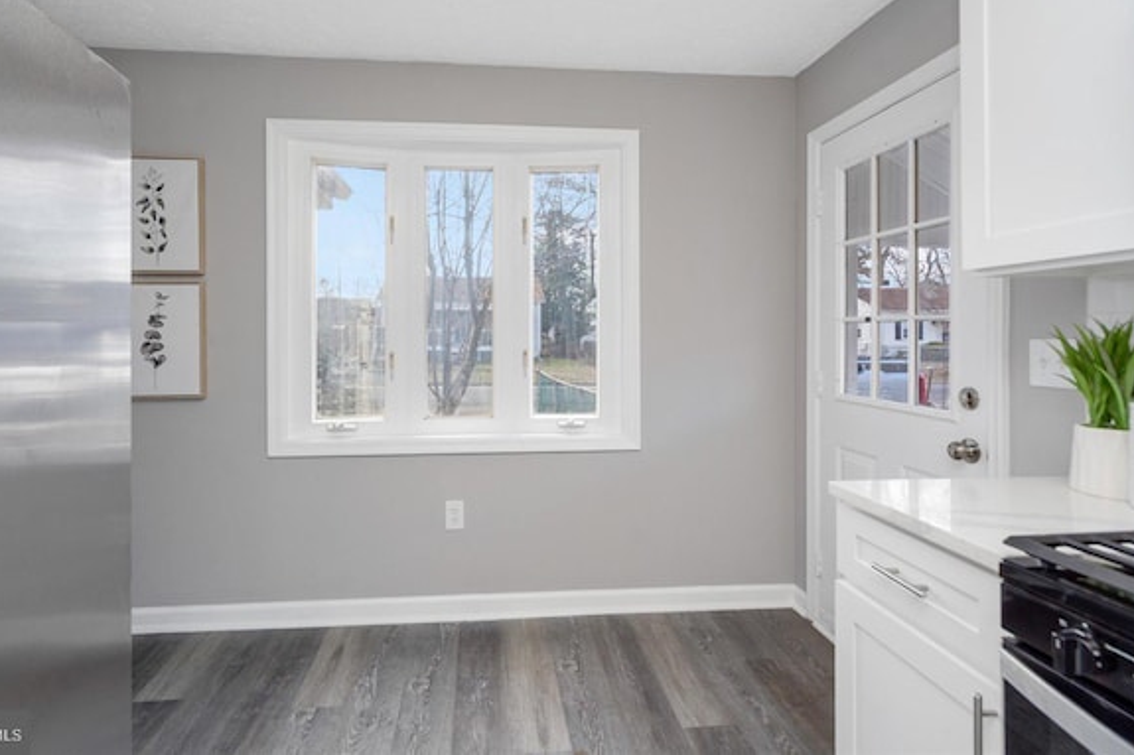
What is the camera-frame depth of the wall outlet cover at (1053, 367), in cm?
149.8
